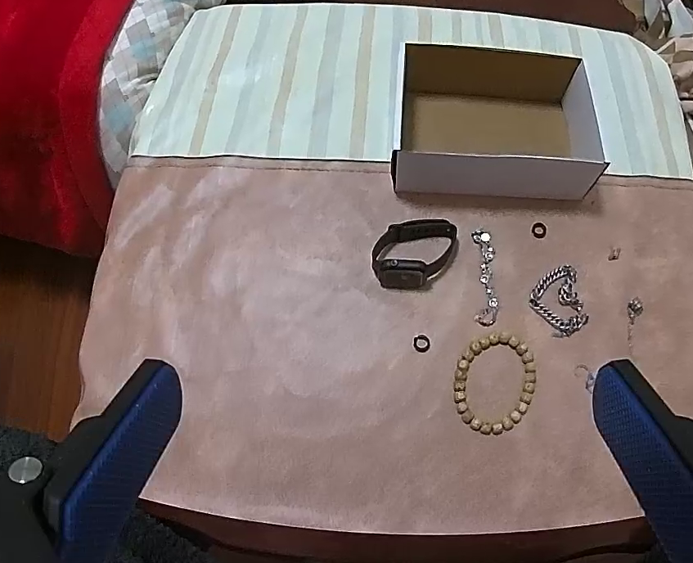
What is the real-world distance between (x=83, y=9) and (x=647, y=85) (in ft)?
2.209

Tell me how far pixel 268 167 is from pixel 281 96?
84 mm

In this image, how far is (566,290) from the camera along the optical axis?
0.402m

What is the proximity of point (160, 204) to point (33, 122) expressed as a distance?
21.5 centimetres

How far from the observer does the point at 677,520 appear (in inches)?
2.68

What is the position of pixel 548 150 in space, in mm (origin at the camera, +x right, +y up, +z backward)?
(196, 124, -447)

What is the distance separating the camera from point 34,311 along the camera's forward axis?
35.38 inches

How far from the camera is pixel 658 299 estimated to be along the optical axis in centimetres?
39.6

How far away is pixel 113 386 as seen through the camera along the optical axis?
15.95 inches

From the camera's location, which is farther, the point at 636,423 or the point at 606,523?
the point at 606,523

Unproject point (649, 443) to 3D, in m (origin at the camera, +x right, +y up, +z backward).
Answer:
(0.057, -0.034, -0.081)

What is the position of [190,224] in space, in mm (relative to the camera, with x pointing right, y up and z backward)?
(-146, 50, -449)

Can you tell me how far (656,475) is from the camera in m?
0.077

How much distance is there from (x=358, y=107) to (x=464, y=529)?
1.305 feet

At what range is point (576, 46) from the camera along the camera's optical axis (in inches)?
19.18

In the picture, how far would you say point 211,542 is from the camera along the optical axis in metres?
0.378

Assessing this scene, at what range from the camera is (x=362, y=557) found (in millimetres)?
364

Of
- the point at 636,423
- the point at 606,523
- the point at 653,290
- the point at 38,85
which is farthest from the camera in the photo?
the point at 38,85

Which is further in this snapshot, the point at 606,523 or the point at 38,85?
the point at 38,85

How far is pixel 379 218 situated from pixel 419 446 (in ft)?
0.648

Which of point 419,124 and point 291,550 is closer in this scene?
point 291,550

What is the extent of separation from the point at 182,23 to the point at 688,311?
65.0 cm

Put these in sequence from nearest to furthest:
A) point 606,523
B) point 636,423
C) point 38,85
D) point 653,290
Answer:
point 636,423 < point 606,523 < point 653,290 < point 38,85
